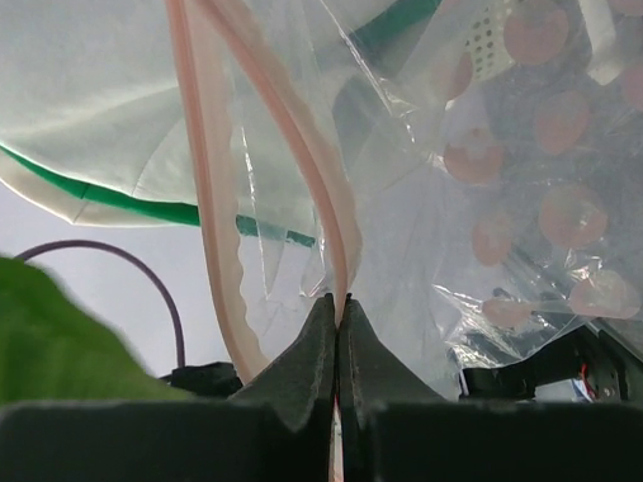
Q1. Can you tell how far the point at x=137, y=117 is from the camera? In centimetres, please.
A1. 30.3

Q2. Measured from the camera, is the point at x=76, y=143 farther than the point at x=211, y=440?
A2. Yes

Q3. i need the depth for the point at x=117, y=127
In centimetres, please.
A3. 30.7

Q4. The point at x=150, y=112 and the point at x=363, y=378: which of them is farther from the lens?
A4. point at x=150, y=112

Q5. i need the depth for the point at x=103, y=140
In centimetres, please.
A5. 31.2

